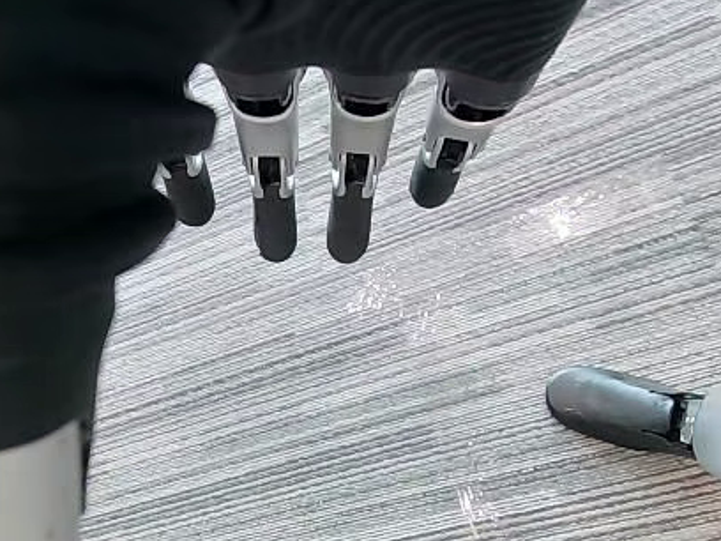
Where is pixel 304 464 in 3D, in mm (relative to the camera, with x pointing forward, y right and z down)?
(609, -65, 225)

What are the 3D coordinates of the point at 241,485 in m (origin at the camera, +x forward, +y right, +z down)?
(0.625, -0.144, 0.259)

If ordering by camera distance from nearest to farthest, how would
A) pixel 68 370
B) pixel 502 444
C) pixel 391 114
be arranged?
pixel 68 370 < pixel 391 114 < pixel 502 444

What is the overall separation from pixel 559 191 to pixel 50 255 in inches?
24.09

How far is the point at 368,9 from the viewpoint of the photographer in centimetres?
6.7

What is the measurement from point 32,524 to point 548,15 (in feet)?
0.293

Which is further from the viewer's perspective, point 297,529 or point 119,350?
point 119,350

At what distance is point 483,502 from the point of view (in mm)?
553

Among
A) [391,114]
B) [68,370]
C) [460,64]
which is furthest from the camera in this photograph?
[391,114]

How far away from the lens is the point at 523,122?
0.631 m

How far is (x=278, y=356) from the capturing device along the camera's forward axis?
2.117ft

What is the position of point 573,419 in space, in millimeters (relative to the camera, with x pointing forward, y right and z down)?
(539, 207, 147)

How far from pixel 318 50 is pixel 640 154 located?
0.601m

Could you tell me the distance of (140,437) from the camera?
67.5cm

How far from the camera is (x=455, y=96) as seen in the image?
0.111 meters

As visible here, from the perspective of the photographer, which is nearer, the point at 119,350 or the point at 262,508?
the point at 262,508

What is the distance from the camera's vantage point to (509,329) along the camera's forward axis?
22.97 inches

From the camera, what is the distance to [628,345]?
1.814 feet

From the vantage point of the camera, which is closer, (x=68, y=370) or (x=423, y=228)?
(x=68, y=370)

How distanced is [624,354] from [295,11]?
1.866ft

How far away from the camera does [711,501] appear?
50.4 cm

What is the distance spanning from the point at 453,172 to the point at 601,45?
1.875 feet

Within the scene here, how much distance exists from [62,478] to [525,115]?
0.648 metres
